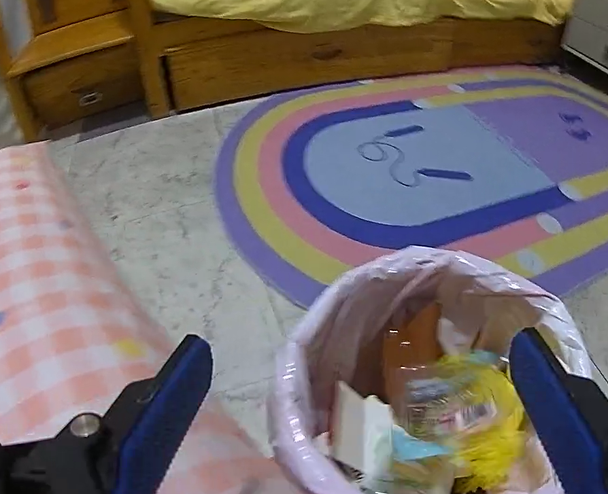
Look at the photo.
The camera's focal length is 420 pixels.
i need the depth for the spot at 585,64 139.0 centimeters
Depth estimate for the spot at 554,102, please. 118.3 centimeters
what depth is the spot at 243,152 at 100.8 centimeters
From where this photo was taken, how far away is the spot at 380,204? 85.7 centimeters
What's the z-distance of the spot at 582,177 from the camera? 89.9 centimeters
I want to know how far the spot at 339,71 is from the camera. 122.6 centimeters
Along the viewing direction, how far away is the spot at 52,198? 28.4 centimeters
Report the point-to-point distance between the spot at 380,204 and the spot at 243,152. 37.4 centimeters
